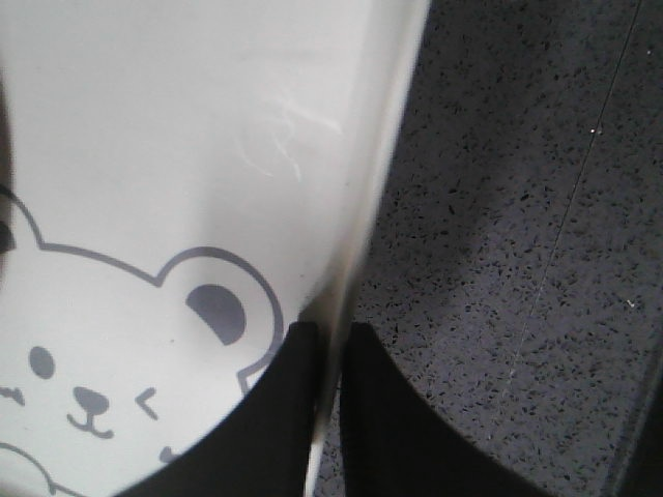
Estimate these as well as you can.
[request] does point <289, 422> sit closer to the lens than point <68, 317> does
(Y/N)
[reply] Y
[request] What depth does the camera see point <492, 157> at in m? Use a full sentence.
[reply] From where the picture was taken, point <492, 157> is about 0.245 m away.
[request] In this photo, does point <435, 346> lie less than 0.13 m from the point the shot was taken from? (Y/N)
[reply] N
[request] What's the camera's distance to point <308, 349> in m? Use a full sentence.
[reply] The range from the camera to point <308, 349> is 0.099 m.
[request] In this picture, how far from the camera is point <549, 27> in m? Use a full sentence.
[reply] From where the picture was taken, point <549, 27> is about 0.243 m away.
